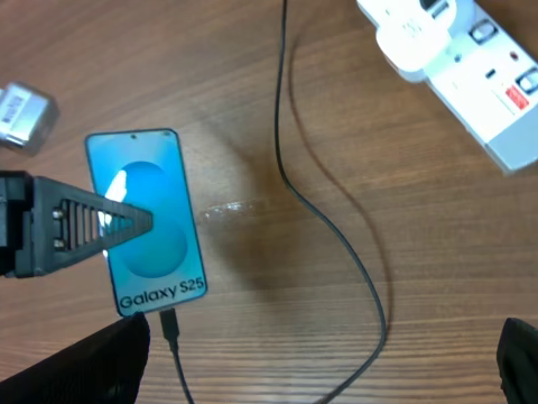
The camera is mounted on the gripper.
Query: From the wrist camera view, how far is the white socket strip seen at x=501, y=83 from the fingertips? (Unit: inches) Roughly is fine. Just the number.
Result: 10
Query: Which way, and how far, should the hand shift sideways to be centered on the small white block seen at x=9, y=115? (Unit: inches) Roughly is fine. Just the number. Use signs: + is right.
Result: -9
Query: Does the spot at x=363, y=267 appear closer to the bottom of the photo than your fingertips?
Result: no
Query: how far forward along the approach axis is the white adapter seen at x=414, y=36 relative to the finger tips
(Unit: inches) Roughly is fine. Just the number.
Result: 9
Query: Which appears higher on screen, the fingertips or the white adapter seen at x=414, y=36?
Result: the white adapter seen at x=414, y=36
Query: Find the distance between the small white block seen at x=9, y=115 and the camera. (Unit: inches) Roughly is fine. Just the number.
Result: 10
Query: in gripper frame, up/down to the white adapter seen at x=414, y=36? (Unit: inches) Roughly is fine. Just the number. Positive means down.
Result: -3
